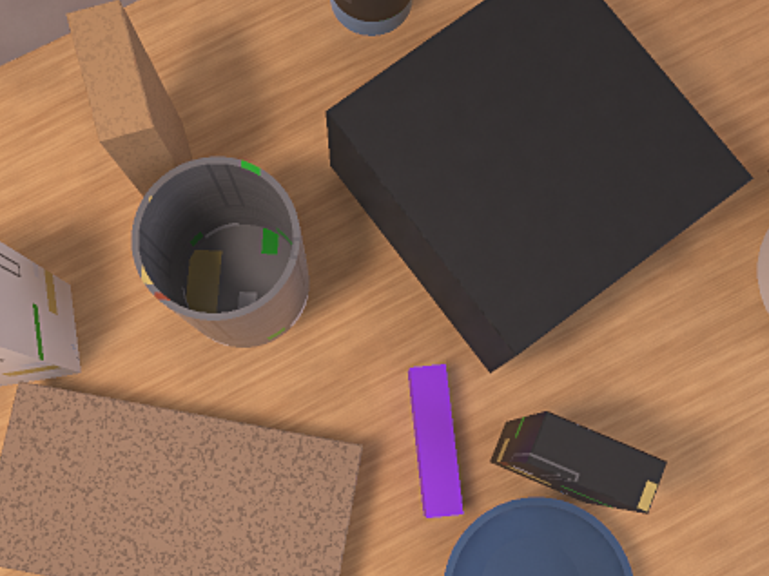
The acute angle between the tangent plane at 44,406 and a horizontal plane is 0°.
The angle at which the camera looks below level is 77°.
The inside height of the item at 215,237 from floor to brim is 0.090 metres.
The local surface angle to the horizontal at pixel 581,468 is 0°.
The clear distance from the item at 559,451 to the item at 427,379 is 0.020 metres.
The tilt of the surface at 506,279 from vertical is 90°.
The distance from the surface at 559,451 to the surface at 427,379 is 0.098 metres.
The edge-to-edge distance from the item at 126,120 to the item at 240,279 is 0.006 metres.
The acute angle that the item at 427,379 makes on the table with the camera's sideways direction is 84°.
